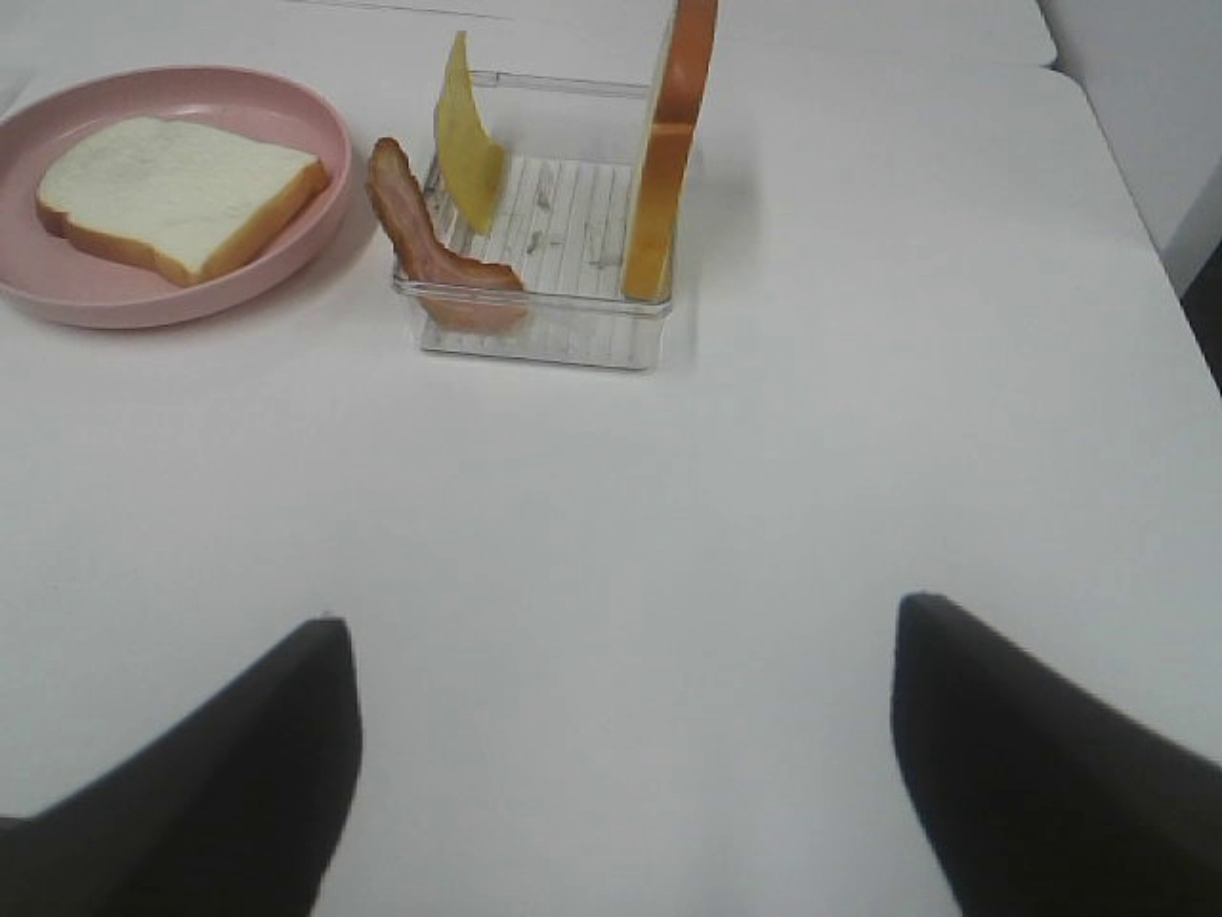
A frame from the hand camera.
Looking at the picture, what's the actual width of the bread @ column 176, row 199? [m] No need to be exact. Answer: 0.12
